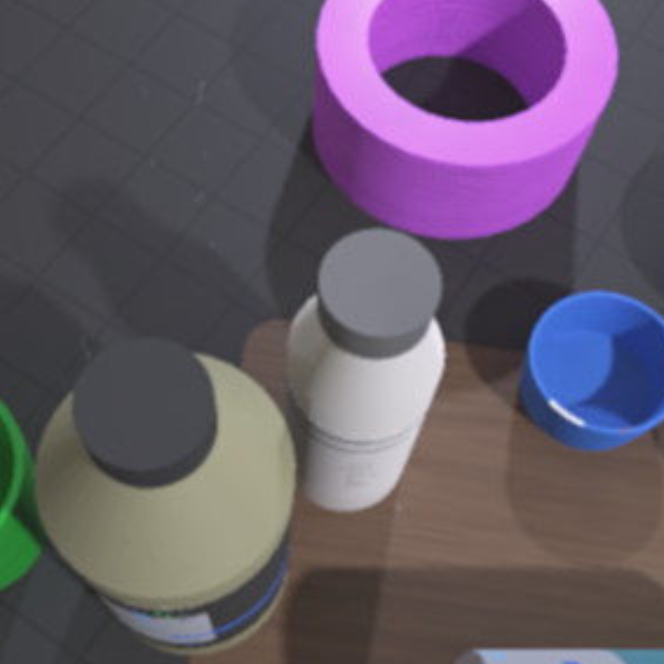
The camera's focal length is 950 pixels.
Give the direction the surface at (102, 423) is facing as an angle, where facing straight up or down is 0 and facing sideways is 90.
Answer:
approx. 0°
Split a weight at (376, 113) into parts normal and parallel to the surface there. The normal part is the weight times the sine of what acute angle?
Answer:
approx. 89°
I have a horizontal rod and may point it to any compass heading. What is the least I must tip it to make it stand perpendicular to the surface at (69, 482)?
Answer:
approx. 35°
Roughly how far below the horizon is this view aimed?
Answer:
approx. 63°
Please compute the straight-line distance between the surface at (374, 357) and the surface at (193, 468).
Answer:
approx. 2 inches
